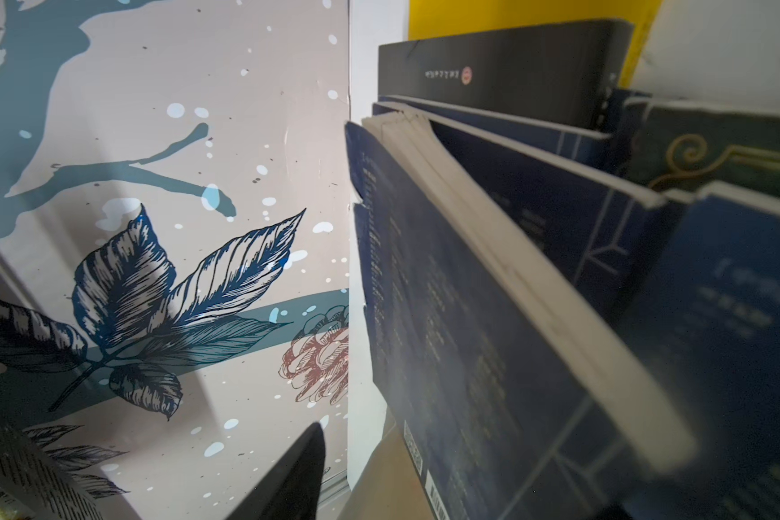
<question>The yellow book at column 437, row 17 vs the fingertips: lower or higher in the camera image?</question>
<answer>Higher.</answer>
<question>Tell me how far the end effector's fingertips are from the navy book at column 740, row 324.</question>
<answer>Around 0.081 meters.</answer>
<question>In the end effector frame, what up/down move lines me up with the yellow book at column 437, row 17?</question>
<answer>Up: 0.129 meters.</answer>
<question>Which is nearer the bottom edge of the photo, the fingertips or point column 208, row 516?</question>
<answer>Point column 208, row 516.</answer>
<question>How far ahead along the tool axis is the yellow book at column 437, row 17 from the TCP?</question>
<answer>Around 0.148 meters.</answer>
